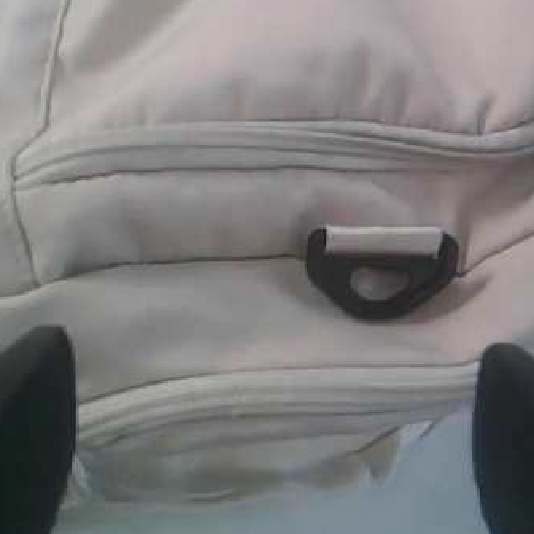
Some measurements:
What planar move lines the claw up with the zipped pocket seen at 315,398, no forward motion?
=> right: 0.012 m and down: 0.074 m
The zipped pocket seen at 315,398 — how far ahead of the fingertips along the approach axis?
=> 0.103 m
